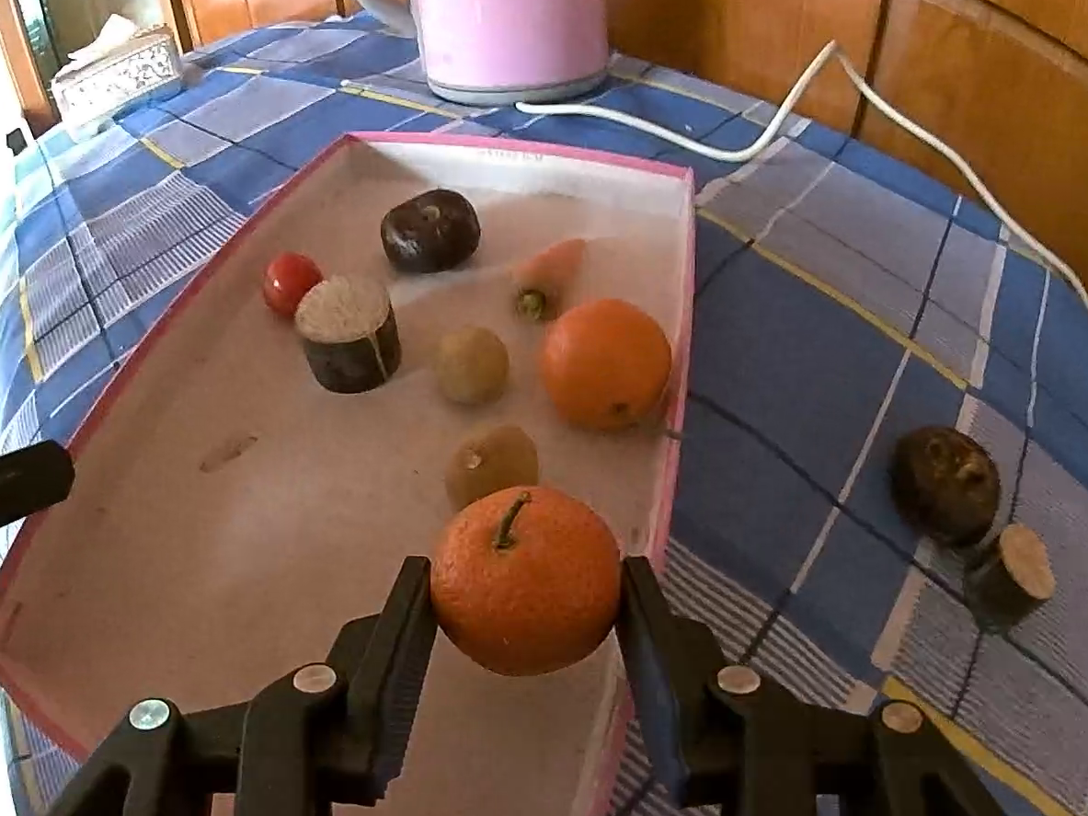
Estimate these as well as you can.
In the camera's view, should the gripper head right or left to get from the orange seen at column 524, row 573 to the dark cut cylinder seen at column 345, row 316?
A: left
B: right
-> A: left
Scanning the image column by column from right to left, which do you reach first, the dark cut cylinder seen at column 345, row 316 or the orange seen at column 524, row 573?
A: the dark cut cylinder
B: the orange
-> B: the orange
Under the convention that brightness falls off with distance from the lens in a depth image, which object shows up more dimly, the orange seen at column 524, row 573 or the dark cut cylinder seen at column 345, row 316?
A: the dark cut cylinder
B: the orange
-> A: the dark cut cylinder
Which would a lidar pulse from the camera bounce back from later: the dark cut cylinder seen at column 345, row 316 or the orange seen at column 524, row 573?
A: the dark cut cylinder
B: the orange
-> A: the dark cut cylinder
